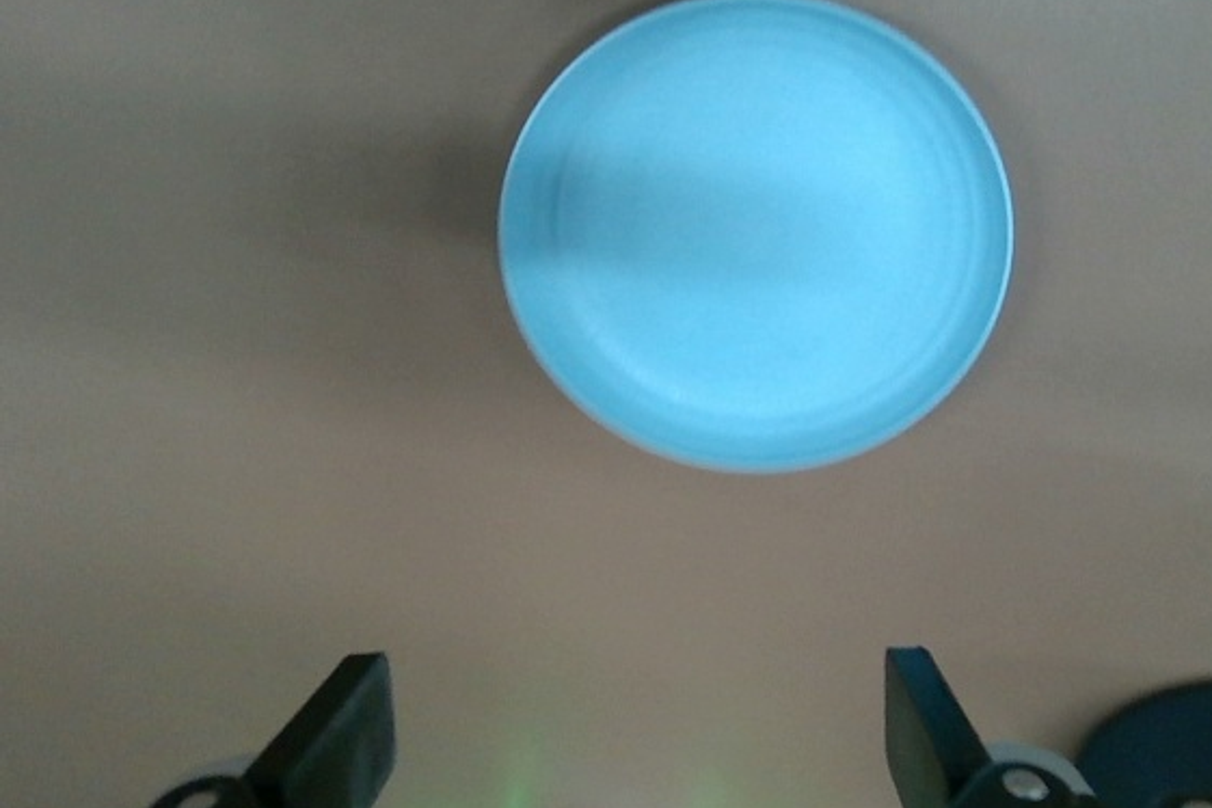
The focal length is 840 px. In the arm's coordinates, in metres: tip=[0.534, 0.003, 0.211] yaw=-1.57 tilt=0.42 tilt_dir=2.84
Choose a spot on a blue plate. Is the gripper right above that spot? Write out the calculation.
Blue plate: pixel (757, 212)
Where the gripper would land: (731, 248)
Offset right in the picture ~ 0.010 m
Offset up in the picture ~ 0.015 m
Picture right, in the arm's axes = (cos(yaw), sin(yaw)) = (cos(-1.57), sin(-1.57)) = (0.001, -1.000)
Picture up, in the arm's axes = (-sin(yaw), cos(yaw)) = (1.000, 0.001)
Move = offset right * picture right + offset up * picture up = 0.010 * (0.001, -1.000) + 0.015 * (1.000, 0.001) = (0.015, -0.010) m
Goal = tip + move = (0.534, 0.003) + (0.015, -0.010) = (0.549, -0.007) m
Length of the move = sqrt(0.015**2 + (-0.010)**2) = 0.018 m
Lined up (within 0.02 m)? 0.018 < 0.02, so yes
